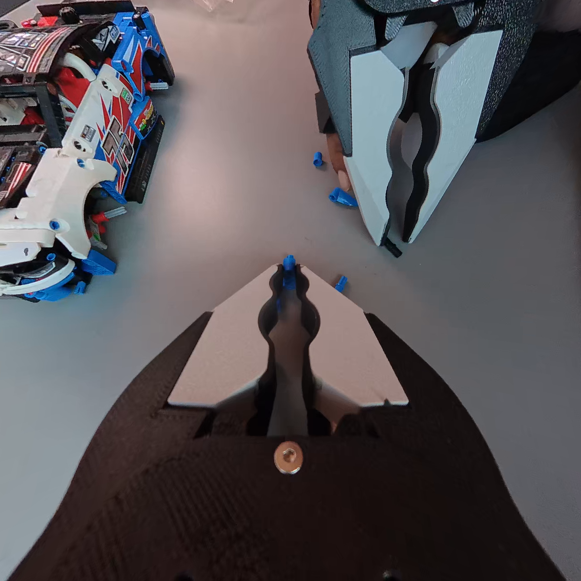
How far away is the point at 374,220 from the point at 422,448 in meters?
0.131

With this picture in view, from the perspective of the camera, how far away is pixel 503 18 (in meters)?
0.103

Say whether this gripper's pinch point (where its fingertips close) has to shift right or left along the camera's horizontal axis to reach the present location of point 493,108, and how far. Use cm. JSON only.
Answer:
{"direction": "right", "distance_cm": 10.0}

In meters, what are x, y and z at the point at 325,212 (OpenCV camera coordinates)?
(0.027, -0.060, 0.189)

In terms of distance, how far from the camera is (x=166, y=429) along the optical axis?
2.30 inches

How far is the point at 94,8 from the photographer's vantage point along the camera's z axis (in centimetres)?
21.7

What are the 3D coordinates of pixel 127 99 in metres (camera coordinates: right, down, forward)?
(-0.134, -0.157, 0.200)

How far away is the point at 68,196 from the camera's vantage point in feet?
0.489

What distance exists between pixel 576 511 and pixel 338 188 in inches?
8.74

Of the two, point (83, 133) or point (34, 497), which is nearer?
point (34, 497)

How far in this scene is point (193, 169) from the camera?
0.212 metres

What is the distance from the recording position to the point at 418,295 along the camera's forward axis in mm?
161

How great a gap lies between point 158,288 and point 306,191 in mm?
135

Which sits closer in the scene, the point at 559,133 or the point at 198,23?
the point at 559,133

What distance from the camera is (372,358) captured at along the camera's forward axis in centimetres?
7.7

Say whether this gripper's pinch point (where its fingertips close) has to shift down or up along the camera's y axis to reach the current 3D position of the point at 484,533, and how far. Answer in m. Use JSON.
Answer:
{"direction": "down", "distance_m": 0.055}

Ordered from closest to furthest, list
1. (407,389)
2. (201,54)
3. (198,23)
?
(407,389)
(201,54)
(198,23)

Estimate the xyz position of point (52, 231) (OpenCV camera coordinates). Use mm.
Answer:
(-138, -34, 141)

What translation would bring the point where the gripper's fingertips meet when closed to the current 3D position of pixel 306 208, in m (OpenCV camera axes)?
(0.013, -0.050, 0.038)

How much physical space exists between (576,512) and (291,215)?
0.226 meters

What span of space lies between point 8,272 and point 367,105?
0.717ft

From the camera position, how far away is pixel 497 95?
118 mm

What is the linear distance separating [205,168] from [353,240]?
0.142 m

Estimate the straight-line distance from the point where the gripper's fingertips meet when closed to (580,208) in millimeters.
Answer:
216

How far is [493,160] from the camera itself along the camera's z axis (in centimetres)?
19.7

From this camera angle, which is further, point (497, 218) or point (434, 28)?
point (497, 218)

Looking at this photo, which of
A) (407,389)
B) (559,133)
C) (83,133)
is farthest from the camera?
(559,133)
